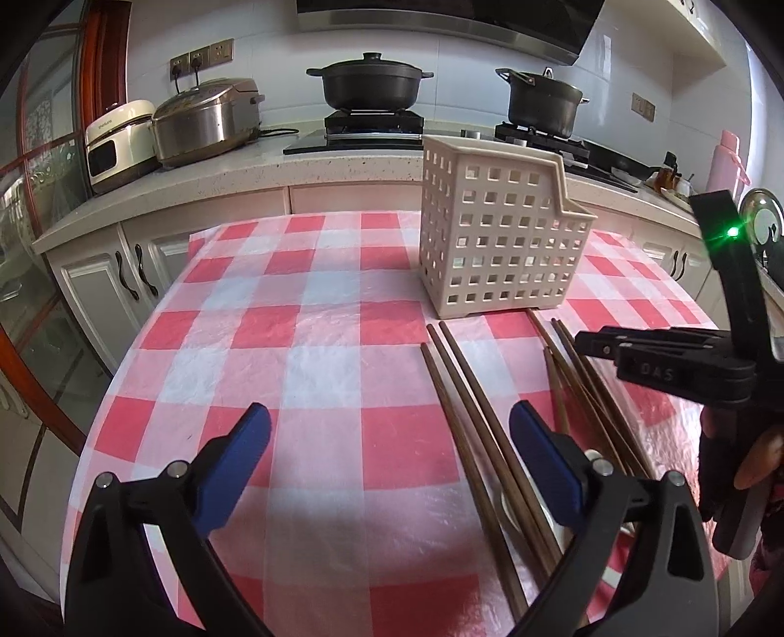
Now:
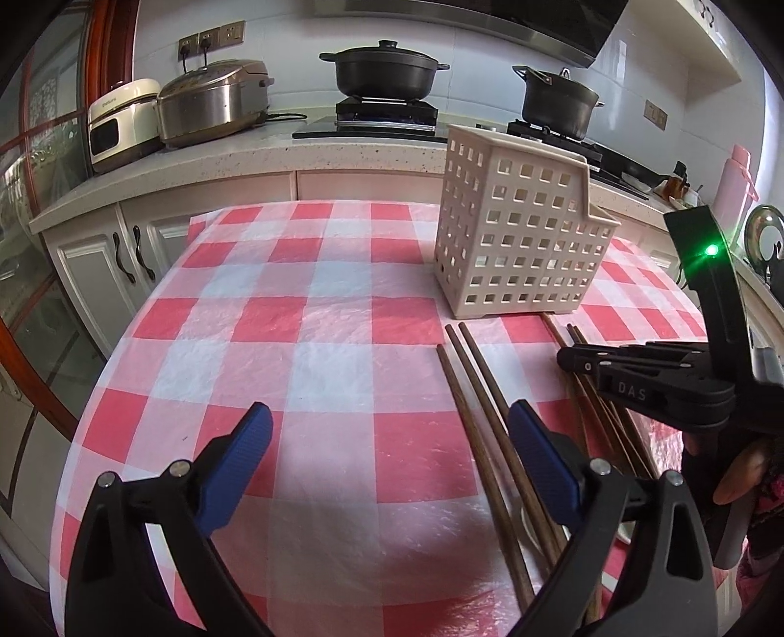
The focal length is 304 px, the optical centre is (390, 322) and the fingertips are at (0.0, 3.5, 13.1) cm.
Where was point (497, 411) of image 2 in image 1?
[476, 402]
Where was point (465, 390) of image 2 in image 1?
[447, 383]
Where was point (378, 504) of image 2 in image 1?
[365, 491]
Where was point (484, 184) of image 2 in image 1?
[454, 190]
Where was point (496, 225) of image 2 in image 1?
[469, 227]
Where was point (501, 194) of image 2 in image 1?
[471, 198]
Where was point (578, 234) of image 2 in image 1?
[553, 230]
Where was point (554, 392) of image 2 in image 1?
[538, 383]
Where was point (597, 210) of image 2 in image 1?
[573, 206]
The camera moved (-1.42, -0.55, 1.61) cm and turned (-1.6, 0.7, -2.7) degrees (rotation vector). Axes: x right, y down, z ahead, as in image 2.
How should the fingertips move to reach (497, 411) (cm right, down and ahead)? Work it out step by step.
In image 1: (476, 402)
Lens distortion: too large to triangulate
Depth by eye ≈ 18.7 cm
Right of the camera ≈ 7.1 cm
Down from the camera ≈ 5.9 cm
Offset = (right, down, depth) − fingertips = (7.1, 5.9, 18.7) − (0.0, 3.5, 13.1) = (7.1, 2.4, 5.6) cm
Would closing now pinch that exact spot? no
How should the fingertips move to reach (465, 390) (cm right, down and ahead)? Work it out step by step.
In image 1: (447, 383)
Lens distortion: small
Without the rotation = (447, 383) rotated by (1.6, -0.7, 2.7) degrees = (440, 377)
Disparity in x = 440 − 465 = -25 px
Pixels from centre = 440 − 390 = 50 px
Depth = (focal length × move right − pixels from centre × move ahead) ÷ disparity = (304 × (-1.42) − 50 × 1.61) ÷ (-25) = (-431.68 − 80.5) ÷ (-25) = -512.18 ÷ (-25) = 20.5 cm
Right of the camera ≈ 5.3 cm
Down from the camera ≈ 4.8 cm
Offset = (right, down, depth) − fingertips = (5.3, 4.8, 20.5) − (0.0, 3.5, 13.1) = (5.3, 1.3, 7.4) cm
Would closing now pinch that exact spot? no
